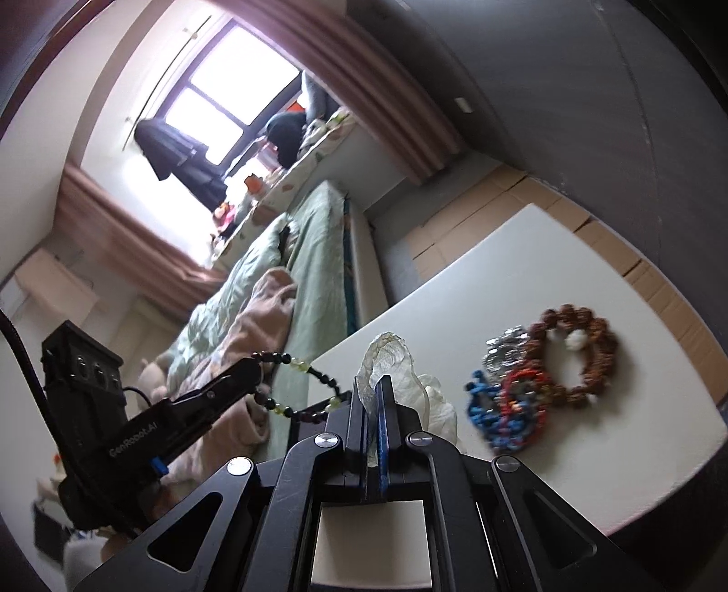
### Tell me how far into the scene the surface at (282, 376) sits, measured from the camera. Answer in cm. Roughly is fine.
Seen from the camera, the surface at (282, 376) lies at a depth of 53 cm.

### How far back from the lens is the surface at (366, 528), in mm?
The camera is separated from the surface at (366, 528) by 229 mm.

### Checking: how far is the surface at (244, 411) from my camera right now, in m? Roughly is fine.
Measured from the camera, the surface at (244, 411) is 0.45 m away.

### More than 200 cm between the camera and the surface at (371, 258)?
no

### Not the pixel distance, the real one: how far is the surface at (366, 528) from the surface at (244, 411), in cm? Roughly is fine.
From the surface at (366, 528) to the surface at (244, 411) it is 31 cm.

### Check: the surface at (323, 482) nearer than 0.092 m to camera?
yes

